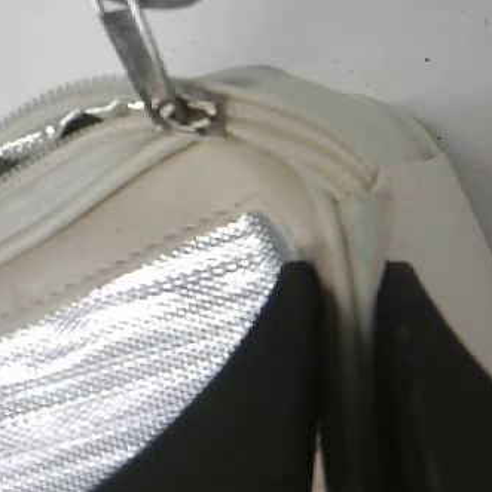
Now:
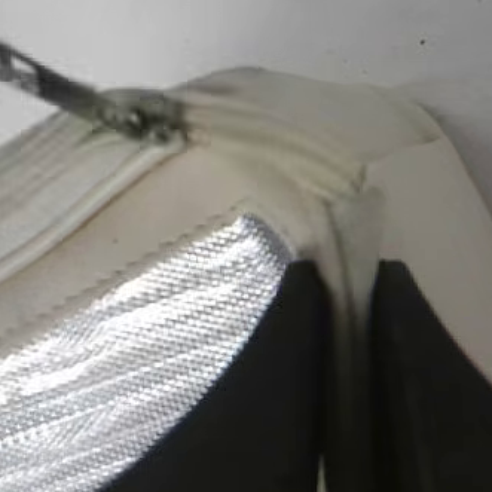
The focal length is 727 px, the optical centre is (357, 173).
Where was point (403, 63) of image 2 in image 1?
[405, 78]
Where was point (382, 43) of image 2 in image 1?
[386, 57]
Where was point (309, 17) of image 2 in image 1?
[315, 25]
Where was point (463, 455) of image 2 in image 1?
on the gripper
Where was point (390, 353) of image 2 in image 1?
on the gripper
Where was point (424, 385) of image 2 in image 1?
on the gripper
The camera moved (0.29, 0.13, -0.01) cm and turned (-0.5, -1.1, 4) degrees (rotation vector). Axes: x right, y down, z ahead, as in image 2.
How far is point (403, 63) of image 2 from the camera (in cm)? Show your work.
Same point in image 1: (405, 78)
Lens distortion: small
Without the rotation = (405, 78) rotated by (0.5, 1.1, -4) degrees = (412, 68)
Parallax in x = 412 − 403 = 9 px, too small to triangulate
Depth ≈ 22.1 cm
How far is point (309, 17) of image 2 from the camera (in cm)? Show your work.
Same point in image 1: (315, 25)
Lens distortion: small
Without the rotation = (315, 25) rotated by (0.5, 1.1, -4) degrees = (318, 21)
Parallax in x = 318 − 309 = 9 px, too small to triangulate
Depth ≈ 22.7 cm
